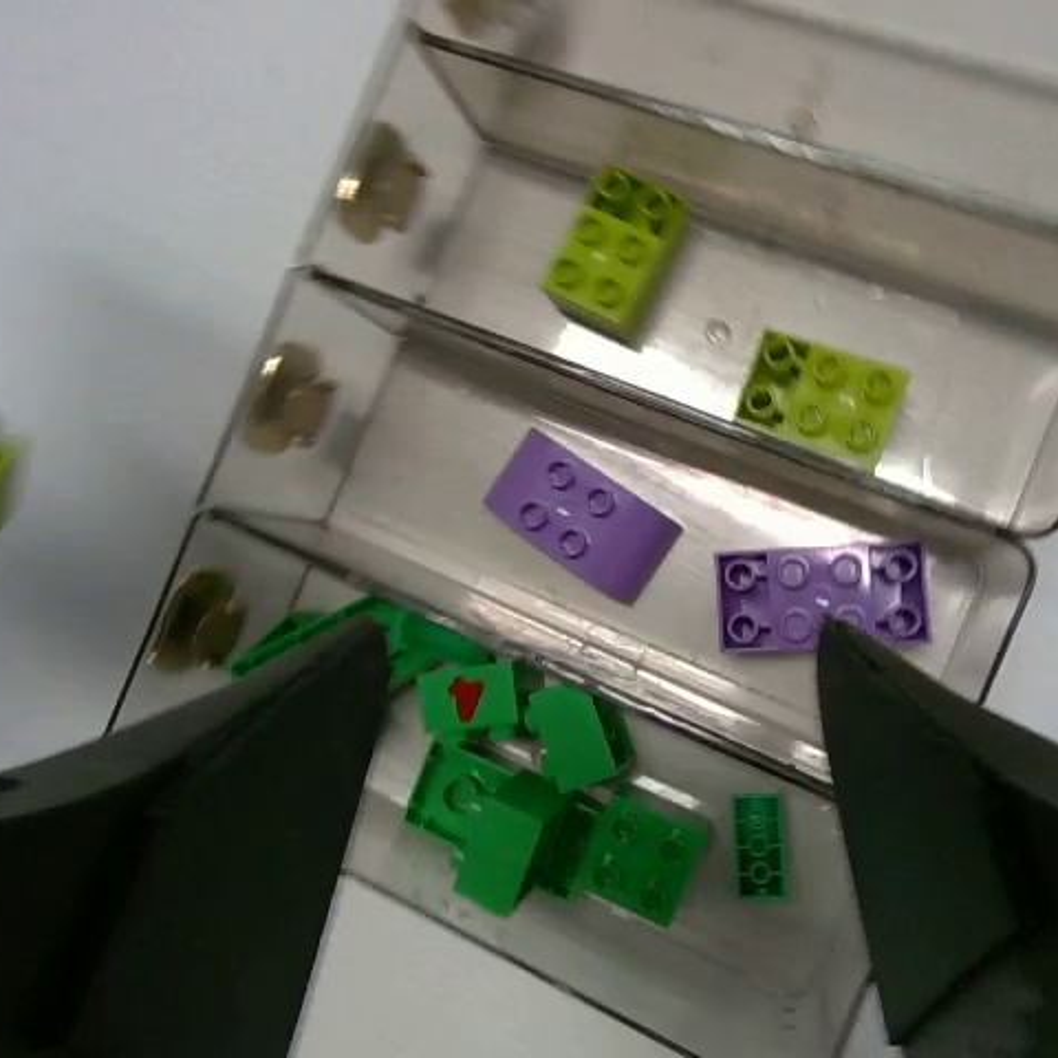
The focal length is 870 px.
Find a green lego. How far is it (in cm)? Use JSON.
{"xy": [609, 270], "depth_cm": 28.4}
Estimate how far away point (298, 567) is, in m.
0.316
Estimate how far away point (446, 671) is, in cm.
27.2
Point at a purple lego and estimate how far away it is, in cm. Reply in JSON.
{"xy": [552, 497], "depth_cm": 28.2}
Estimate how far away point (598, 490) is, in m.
0.278
